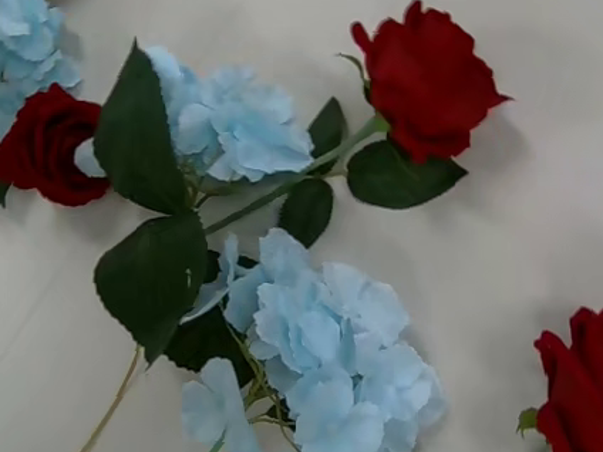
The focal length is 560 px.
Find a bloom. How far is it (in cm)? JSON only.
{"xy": [430, 84], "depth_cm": 28.2}
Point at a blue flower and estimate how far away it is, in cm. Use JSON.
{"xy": [29, 53], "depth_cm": 45.6}
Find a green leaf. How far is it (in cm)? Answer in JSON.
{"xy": [150, 280], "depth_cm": 32.0}
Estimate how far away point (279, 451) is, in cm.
35.8
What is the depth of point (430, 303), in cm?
33.1
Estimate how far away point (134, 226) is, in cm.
43.7
